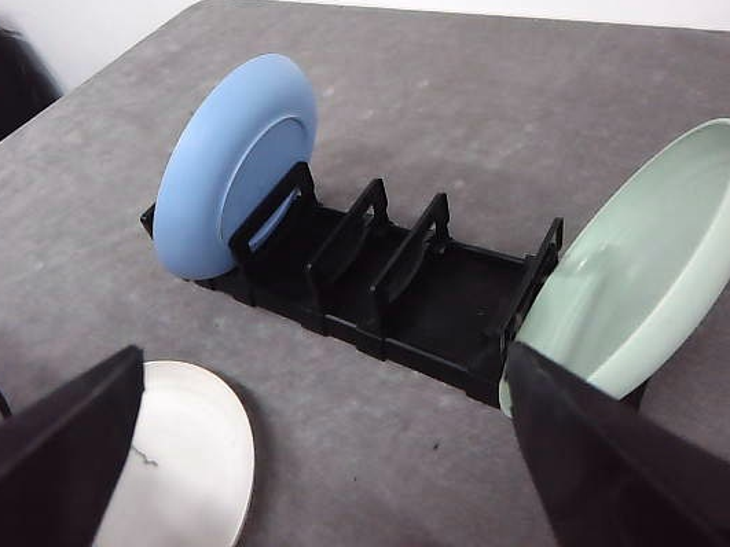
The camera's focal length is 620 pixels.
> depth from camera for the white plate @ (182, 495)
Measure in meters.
0.424 meters
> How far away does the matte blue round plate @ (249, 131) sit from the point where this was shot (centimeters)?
44.4 centimeters
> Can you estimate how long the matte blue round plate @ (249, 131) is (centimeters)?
18.2 centimeters
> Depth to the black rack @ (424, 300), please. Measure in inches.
19.0 inches
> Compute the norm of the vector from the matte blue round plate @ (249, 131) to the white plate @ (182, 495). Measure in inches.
10.0 inches
